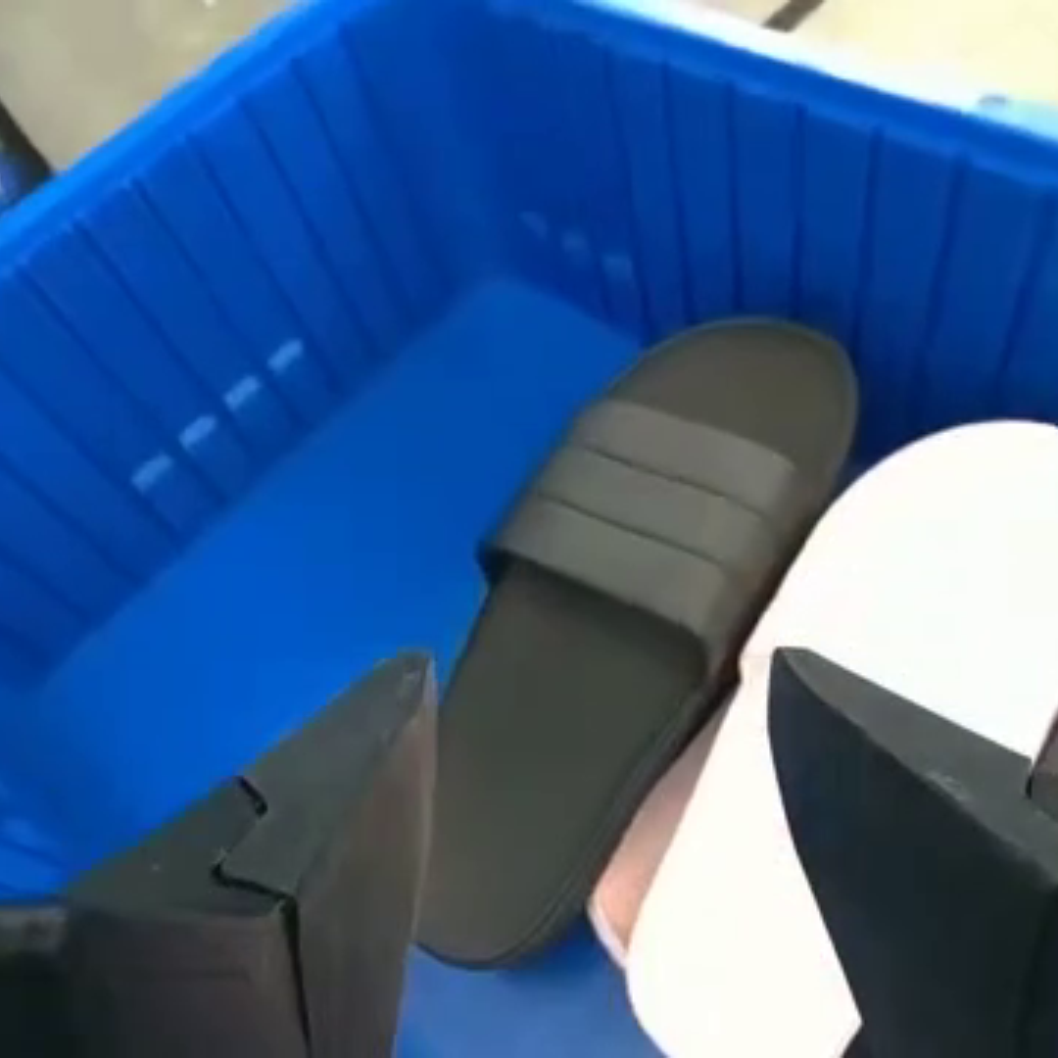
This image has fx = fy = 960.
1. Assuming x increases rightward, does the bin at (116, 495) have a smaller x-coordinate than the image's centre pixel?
yes
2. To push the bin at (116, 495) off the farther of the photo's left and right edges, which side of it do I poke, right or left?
left
